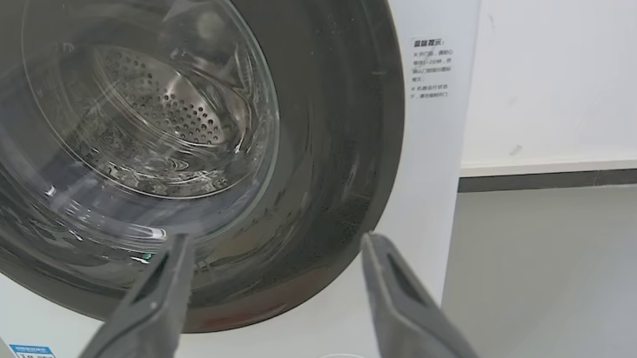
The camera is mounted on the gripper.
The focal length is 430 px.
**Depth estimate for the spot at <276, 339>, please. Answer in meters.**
0.554 m

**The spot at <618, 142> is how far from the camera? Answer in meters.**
1.060 m

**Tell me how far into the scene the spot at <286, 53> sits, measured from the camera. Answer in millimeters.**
339 mm

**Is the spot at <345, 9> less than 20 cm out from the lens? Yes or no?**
no

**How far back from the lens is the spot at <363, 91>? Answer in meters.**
0.335 m

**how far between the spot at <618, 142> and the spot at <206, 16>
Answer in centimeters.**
103.5 cm

